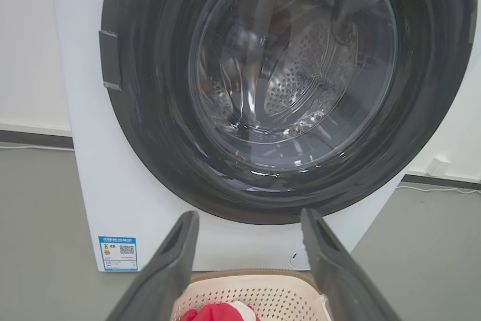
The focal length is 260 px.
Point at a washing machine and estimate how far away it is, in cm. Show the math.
Pixel: (257, 104)
Edges: (72, 134), (432, 134)
Apparent span = 432 - 72 = 360 px
True span ~ 53.4 cm
Depth = focal length * true span / apparent span = 260 * 53.4 / 360 = 38.6 cm
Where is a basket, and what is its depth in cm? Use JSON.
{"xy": [281, 294], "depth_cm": 50.9}
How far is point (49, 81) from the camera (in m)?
0.815
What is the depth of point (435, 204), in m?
1.052
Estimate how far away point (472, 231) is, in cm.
95.0
